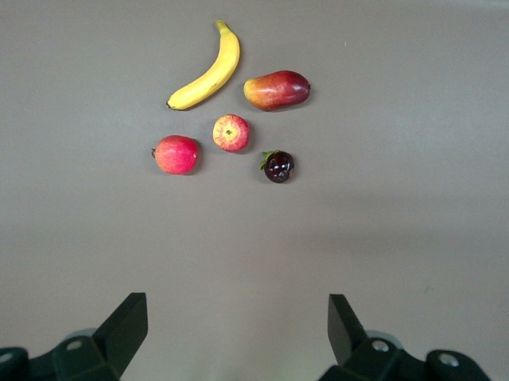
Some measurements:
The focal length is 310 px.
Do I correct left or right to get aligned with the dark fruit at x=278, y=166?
right
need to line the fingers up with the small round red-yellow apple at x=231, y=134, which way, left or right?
left
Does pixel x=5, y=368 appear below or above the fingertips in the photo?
below
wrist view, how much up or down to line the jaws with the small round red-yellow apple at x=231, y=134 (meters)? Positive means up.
+0.14
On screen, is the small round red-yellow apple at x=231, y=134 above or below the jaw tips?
above
